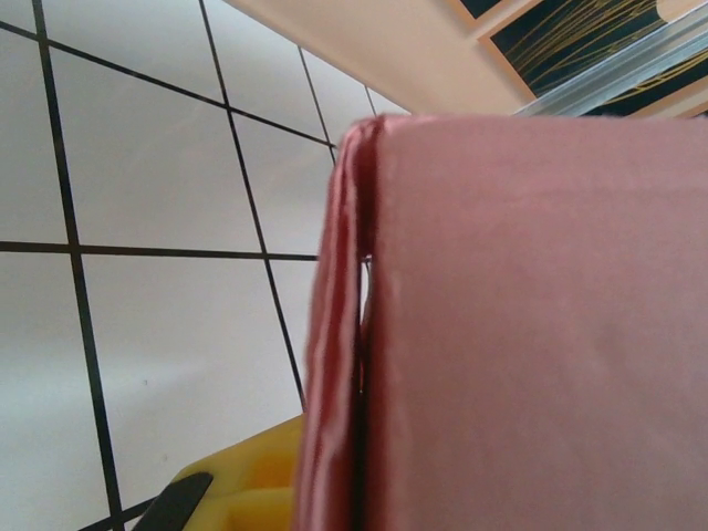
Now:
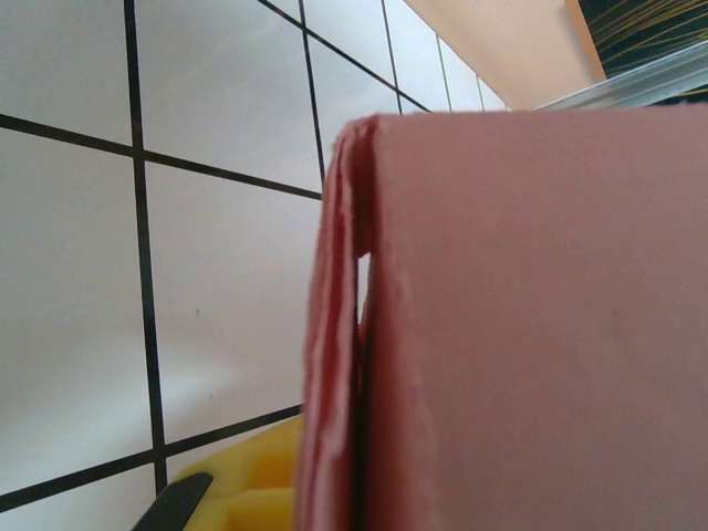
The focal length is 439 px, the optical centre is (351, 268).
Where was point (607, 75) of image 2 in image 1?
[536, 95]
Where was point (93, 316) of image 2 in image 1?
[43, 406]
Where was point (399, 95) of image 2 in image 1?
[332, 148]
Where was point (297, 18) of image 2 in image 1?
[220, 100]
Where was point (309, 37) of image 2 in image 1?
[234, 114]
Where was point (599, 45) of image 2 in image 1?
[520, 71]
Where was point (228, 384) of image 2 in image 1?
[184, 447]
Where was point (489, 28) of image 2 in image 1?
[415, 72]
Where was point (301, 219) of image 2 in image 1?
[244, 281]
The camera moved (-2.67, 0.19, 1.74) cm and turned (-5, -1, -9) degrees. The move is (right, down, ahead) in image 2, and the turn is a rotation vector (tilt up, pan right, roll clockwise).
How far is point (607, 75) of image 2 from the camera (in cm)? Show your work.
Same point in image 1: (536, 95)
Lens distortion: small
Without the rotation = (536, 95) rotated by (5, 1, 9) degrees = (581, 81)
Shift in x = 581 - 607 = -26 px
Pixels from centre = 581 - 351 = 230 px
Depth = (focal length * move right - pixels from centre * move ahead) / shift = (439 * (-2.67) - 230 * 1.74) / (-26) = (-1172.13 - 400.2) / (-26) = -1572.33 / (-26) = 60.5 cm
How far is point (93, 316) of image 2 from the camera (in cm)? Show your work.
Same point in image 1: (43, 406)
Lens distortion: small
Without the rotation = (43, 406) rotated by (5, 1, 9) degrees = (46, 316)
Shift in x = 46 - 93 = -47 px
Pixels from centre = 46 - 351 = -305 px
Depth = (focal length * move right - pixels from centre * move ahead) / shift = (439 * (-2.67) - (-305) * 1.74) / (-47) = (-1172.13 - (-530.7)) / (-47) = -641.43 / (-47) = 13.6 cm
